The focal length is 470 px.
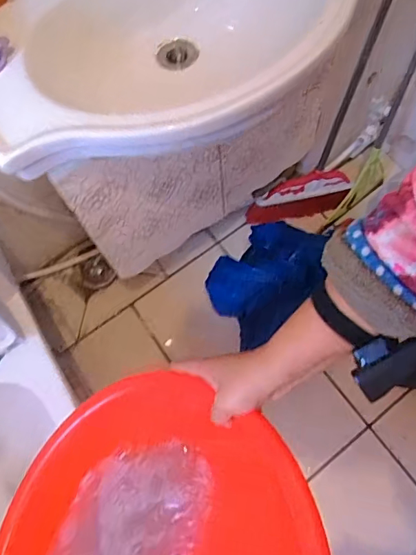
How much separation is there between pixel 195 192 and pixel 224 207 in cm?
15.5

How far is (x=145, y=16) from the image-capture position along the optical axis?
2.294 feet

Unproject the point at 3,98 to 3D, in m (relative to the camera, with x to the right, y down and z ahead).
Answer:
(-0.240, -0.210, 0.527)

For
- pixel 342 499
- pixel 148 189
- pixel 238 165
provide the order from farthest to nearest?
1. pixel 342 499
2. pixel 238 165
3. pixel 148 189

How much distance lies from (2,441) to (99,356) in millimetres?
373

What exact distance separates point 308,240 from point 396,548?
0.70 m

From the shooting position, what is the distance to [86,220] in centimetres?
77.1

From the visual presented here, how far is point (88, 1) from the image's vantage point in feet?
2.16

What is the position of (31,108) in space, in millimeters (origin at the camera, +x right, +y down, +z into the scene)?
(-207, -199, 527)

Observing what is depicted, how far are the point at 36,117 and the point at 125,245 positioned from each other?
1.372ft

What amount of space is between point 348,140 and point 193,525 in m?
1.06

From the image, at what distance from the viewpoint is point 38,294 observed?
4.667ft

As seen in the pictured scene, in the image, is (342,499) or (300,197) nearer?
(342,499)

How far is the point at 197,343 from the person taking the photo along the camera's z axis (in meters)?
1.46

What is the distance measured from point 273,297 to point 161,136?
0.63m

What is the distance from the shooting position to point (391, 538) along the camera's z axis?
1162mm

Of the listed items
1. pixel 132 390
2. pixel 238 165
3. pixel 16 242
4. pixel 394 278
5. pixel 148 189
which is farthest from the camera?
pixel 16 242

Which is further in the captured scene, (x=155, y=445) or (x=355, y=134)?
(x=355, y=134)

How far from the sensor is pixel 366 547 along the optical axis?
3.779 feet

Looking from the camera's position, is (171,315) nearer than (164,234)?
No

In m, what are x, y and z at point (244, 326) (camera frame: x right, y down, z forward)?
(0.084, 0.105, 1.112)

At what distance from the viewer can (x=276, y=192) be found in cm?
131.9

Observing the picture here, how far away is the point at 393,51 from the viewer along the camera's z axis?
1055mm
